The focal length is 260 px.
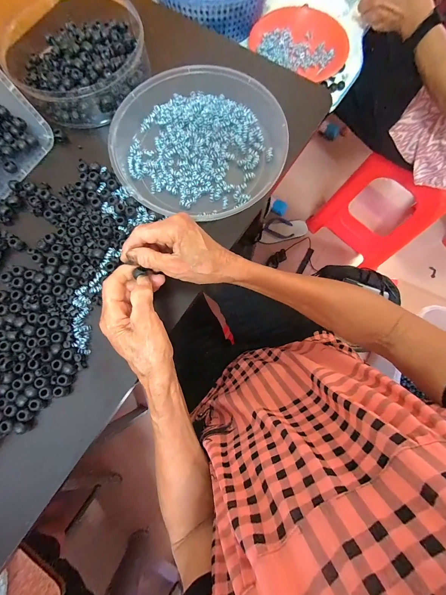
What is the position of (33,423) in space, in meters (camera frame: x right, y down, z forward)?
(-0.223, 0.148, 0.301)

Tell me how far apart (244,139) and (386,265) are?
1170mm

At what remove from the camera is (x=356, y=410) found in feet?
0.730

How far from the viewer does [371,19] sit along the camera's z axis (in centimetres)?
52.0

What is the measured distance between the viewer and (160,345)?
0.862 feet

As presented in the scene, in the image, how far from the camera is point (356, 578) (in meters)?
0.140

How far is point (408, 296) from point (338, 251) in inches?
16.79

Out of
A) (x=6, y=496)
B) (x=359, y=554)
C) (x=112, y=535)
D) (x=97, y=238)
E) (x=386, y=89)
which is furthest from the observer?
(x=112, y=535)

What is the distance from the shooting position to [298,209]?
123.6cm

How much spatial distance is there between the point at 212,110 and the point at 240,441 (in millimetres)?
448

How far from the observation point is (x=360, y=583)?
5.43 inches

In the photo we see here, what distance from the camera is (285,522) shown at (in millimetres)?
187

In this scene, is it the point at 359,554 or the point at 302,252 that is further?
the point at 302,252

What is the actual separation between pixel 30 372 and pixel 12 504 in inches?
9.68

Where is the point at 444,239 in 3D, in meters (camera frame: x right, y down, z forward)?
(0.980, -0.255, 1.131)

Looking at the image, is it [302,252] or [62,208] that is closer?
[62,208]

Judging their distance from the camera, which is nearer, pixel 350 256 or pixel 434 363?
pixel 434 363

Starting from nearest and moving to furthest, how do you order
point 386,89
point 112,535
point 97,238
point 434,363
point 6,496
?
point 434,363, point 97,238, point 6,496, point 386,89, point 112,535

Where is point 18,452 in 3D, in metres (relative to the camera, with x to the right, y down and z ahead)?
(-0.328, 0.249, 0.411)

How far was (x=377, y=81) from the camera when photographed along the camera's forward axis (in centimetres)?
60.5

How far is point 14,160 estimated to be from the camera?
1.190 ft

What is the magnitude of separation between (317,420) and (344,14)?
0.824 meters

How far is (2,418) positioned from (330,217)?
3.728 ft
